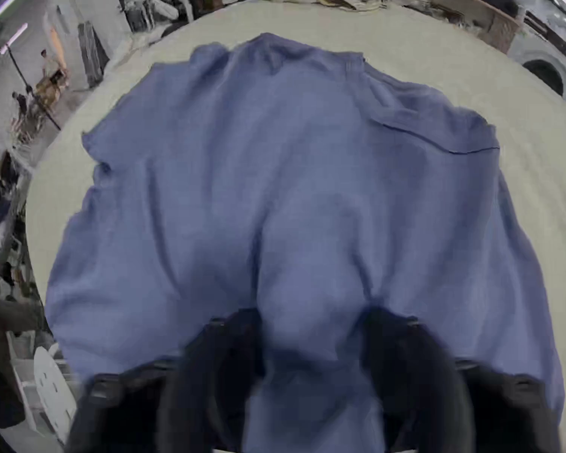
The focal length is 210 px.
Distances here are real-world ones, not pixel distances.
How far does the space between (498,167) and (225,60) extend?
1.015 ft

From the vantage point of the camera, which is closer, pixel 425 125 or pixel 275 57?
pixel 425 125

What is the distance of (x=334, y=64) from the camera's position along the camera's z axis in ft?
0.529

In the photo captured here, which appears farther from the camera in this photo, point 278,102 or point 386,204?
point 278,102

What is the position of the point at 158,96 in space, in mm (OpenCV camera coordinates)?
(-136, -132, 177)

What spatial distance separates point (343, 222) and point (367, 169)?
53 mm

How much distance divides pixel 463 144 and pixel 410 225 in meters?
0.113

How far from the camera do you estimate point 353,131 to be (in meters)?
0.171

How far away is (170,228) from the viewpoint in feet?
0.532

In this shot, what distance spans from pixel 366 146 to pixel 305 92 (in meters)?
0.076

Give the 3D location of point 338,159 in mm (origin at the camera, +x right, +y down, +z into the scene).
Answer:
(44, -54, 163)

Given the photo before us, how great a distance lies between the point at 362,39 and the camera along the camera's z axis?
0.204m

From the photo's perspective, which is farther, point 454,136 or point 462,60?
point 462,60

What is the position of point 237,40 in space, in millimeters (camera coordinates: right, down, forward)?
(-77, -265, 229)

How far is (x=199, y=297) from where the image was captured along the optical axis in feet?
0.486

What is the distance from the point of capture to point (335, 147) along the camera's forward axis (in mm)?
167

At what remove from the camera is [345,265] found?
0.140 metres

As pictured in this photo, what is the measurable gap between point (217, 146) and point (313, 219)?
0.343 feet

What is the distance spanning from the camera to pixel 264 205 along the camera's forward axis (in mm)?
155

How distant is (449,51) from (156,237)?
0.485m

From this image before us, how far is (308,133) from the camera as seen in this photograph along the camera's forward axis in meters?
0.171
